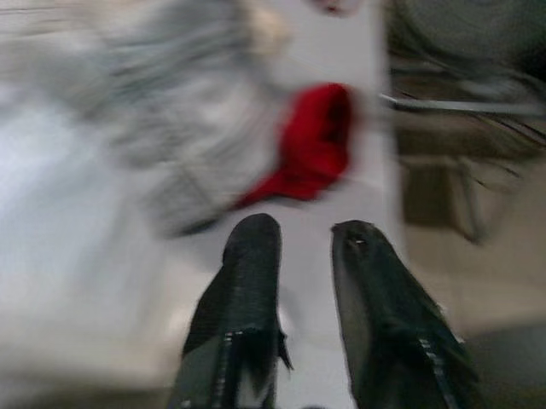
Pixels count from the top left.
**Is the surface at (x=298, y=192) set back farther from the camera than the surface at (x=249, y=294)? Yes or no?**
yes

**How far does the camera sit from the surface at (x=86, y=104)? No need to be exact.**
7 inches

**Could you estimate how far the surface at (x=346, y=323) is from the camera? No need to be exact.**
3 inches

**Now find how far the surface at (x=249, y=294) is from the surface at (x=98, y=130). No need to be exact.**
6 inches

**How far is it from the surface at (x=86, y=104) over to the surface at (x=298, y=192)? No need to be exact.**
5 inches

**For the surface at (x=98, y=130) and the surface at (x=341, y=318), how much farther from the camera is the first? No need to be exact.**
3 inches

**In this picture, how far from the camera is the surface at (x=334, y=247)? No need to be exact.**
4 inches

